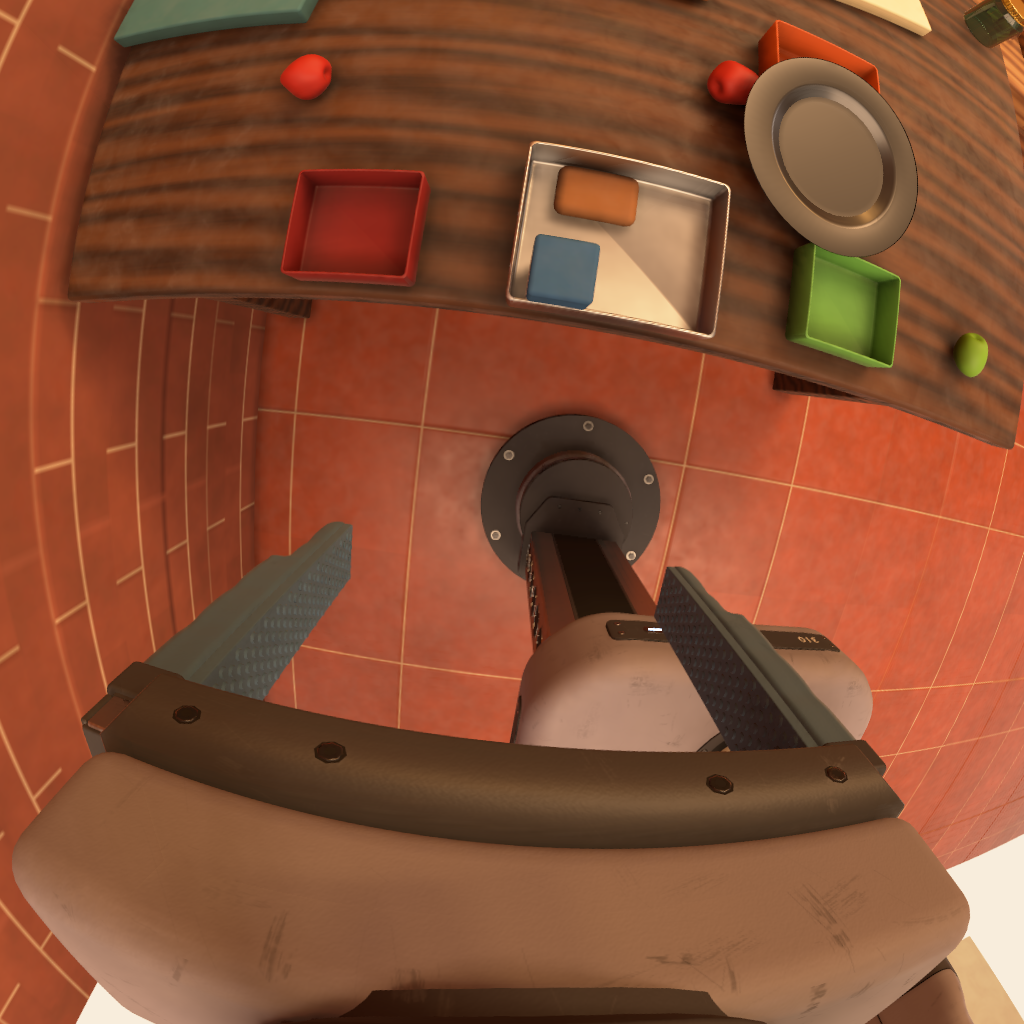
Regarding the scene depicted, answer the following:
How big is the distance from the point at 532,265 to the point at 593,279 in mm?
56

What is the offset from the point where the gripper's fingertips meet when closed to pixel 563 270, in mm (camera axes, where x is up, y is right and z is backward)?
(240, 47, -216)

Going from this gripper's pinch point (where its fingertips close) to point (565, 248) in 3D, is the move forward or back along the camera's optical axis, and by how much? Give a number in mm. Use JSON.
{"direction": "forward", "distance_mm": 211}

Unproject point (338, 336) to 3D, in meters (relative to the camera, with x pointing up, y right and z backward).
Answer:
(0.466, -0.460, -1.261)

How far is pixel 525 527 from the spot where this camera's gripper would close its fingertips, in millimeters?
1032

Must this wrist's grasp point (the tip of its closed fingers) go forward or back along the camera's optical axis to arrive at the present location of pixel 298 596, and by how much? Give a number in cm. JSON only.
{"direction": "back", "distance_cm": 6.4}

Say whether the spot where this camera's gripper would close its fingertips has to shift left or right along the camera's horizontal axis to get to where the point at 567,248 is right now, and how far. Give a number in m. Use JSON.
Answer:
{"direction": "right", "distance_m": 0.051}

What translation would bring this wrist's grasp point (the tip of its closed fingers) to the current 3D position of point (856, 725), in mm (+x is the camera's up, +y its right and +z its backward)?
(-137, 264, -101)

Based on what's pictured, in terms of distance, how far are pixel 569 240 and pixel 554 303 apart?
0.063 m

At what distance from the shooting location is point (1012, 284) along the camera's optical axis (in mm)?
494

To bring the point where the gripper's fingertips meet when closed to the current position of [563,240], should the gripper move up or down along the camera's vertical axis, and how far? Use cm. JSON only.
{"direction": "up", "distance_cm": 26.8}

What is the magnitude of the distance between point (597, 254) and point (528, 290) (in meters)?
0.072

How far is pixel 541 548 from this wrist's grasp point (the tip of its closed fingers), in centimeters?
91.6

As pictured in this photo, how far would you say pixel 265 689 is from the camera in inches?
4.75

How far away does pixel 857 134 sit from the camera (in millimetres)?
401

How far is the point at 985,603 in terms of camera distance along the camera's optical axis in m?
1.514

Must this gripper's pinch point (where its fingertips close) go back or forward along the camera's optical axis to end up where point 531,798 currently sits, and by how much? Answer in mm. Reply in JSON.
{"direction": "back", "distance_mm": 144}

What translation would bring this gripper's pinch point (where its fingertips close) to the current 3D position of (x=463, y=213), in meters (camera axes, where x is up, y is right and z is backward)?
(0.351, -0.051, -0.289)

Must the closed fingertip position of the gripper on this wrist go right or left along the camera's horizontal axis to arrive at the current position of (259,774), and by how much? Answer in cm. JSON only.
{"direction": "left", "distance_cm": 3.2}

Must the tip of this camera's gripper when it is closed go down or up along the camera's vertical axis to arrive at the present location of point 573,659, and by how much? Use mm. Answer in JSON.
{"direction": "down", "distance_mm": 66}
